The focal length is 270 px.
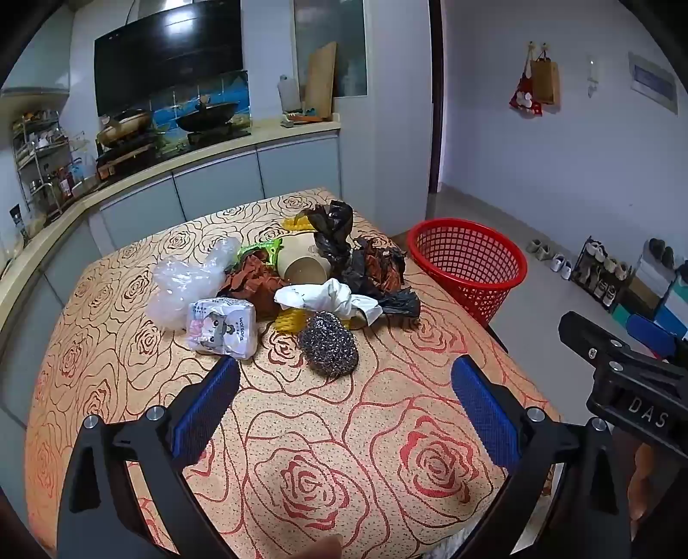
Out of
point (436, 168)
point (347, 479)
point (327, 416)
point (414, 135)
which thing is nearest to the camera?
point (347, 479)

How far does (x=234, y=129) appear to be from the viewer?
3.722 ft

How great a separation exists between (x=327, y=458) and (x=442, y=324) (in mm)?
177

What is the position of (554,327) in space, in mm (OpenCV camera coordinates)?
(1088, 212, 1040)

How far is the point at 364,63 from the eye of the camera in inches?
28.34

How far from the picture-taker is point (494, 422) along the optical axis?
67mm

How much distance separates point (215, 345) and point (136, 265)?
1.101 feet

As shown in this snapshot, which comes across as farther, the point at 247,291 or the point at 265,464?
the point at 247,291

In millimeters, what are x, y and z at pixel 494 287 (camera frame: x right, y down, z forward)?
(202, 2, 313)

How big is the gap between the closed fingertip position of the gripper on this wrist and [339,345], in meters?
0.082

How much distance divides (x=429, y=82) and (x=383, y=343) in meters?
1.108

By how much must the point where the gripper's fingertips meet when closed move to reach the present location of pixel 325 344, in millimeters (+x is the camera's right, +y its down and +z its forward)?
(-14, 12, 79)

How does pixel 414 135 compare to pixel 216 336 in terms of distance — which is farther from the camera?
pixel 414 135

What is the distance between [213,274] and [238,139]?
2.856 feet

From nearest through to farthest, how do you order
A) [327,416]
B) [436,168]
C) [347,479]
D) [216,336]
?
1. [347,479]
2. [327,416]
3. [216,336]
4. [436,168]

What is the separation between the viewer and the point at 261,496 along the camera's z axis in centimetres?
14.3

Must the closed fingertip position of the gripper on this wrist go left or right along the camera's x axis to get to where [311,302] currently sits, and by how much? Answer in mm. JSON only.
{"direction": "left", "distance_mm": 28}

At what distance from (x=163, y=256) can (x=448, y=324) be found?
1.580 feet

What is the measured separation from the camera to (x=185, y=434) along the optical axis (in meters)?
0.059

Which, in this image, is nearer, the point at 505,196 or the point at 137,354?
the point at 137,354

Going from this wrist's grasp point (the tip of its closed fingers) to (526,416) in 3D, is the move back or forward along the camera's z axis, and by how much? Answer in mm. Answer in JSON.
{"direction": "back", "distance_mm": 70}

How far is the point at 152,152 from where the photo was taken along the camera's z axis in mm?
825

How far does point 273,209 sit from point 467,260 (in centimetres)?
41.2

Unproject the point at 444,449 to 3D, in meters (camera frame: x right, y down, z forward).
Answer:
(0.079, 0.128, 0.168)

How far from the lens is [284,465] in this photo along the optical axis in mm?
165

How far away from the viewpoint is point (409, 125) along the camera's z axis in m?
0.912

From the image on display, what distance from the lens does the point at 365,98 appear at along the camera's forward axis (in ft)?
2.684
